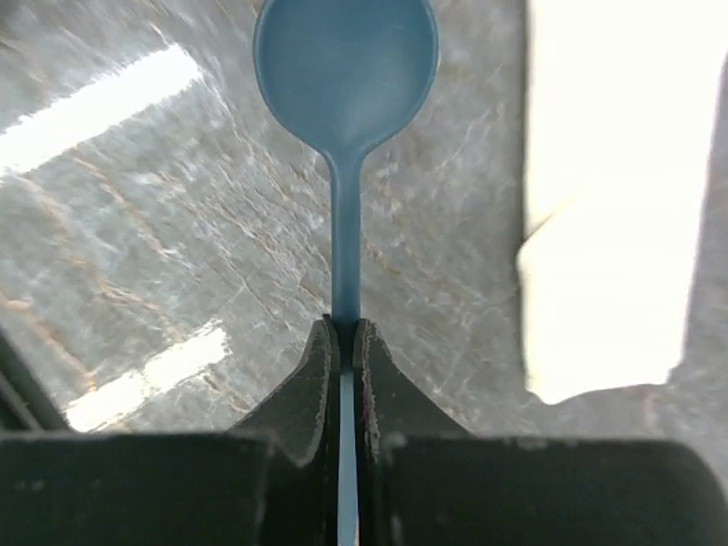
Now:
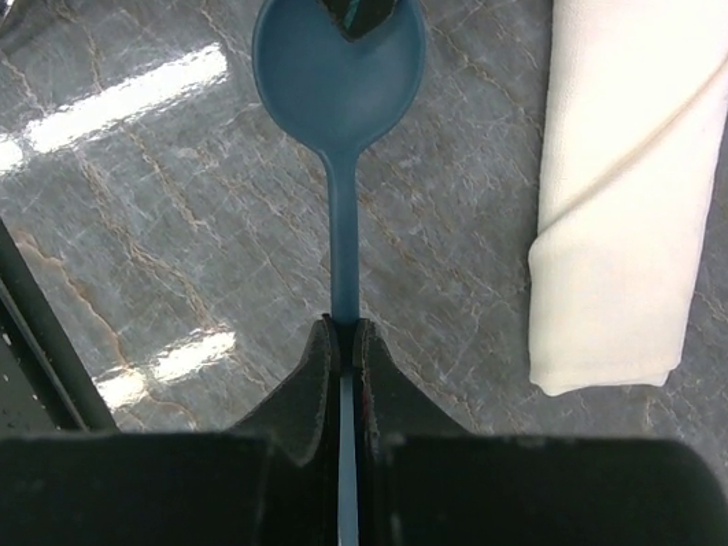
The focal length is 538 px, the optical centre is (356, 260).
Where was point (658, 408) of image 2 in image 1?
[659, 403]
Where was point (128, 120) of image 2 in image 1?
[83, 148]
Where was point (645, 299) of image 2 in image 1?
[641, 298]
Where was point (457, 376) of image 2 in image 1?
[451, 388]
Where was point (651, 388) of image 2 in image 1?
[652, 386]
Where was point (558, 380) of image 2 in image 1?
[556, 386]
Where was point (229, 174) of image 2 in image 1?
[196, 199]
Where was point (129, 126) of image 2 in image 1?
[85, 156]
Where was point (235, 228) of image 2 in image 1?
[207, 254]
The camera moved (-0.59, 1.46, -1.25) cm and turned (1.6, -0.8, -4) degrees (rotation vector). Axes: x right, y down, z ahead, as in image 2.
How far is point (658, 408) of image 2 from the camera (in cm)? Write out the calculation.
Same point in image 1: (659, 403)
Lens distortion: small
With the camera's turn undone = (659, 403) rotated by (-1.6, 0.8, 4) degrees = (660, 442)
Disparity in y = 442 − 408 = 34 px
Pixels from centre = 442 − 260 = 182 px
Depth = (focal length × move down − pixels from centre × move ahead) / disparity = (538 × 1.46 − 182 × (-1.25)) / 34 = (785.48 − (-227.5)) / 34 = 1012.98 / 34 = 29.8 cm
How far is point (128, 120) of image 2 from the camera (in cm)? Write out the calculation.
Same point in image 1: (83, 148)
Lens distortion: small
With the camera's turn undone = (83, 148) rotated by (-1.6, 0.8, 4) degrees = (102, 146)
Disparity in x = 102 − 128 = -26 px
Pixels from centre = 102 − 356 = -254 px
Depth = (focal length × move right − pixels from centre × move ahead) / disparity = (538 × (-0.59) − (-254) × (-1.25)) / (-26) = (-317.42 − 317.5) / (-26) = -634.92 / (-26) = 24.4 cm
